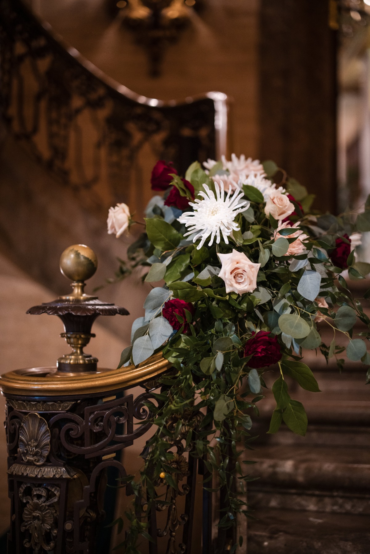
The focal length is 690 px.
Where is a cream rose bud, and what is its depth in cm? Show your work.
Pixel: (238, 272)
Edge pixels: (226, 253), (251, 292)
Apparent size = √((251 − 226)² + (292 − 253)²) = 46 px
Real size ≈ 8.1 cm
Depth = focal length × real size / apparent size = 690 × 8.1 / 46 = 121.5 cm
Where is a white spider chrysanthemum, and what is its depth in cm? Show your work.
Pixel: (213, 215)
Edge pixels: (184, 236), (242, 192)
Apparent size = √((242 − 184)² + (236 − 192)²) = 73 px
Real size ≈ 13.6 cm
Depth = focal length × real size / apparent size = 690 × 13.6 / 73 = 128.5 cm
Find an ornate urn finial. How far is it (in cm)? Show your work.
Pixel: (78, 308)
Edge pixels: (77, 372), (78, 244)
Apparent size = √((78 − 77)² + (372 − 244)²) = 128 px
Real size ≈ 27.4 cm
Depth = focal length × real size / apparent size = 690 × 27.4 / 128 = 147.7 cm
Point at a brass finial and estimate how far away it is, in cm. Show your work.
Pixel: (78, 268)
Edge pixels: (77, 298), (79, 244)
Apparent size = √((79 − 77)² + (298 − 244)²) = 54 px
Real size ≈ 11.6 cm
Depth = focal length × real size / apparent size = 690 × 11.6 / 54 = 148.2 cm
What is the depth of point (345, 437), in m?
1.982
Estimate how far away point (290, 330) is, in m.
1.239
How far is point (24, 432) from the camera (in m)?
1.343
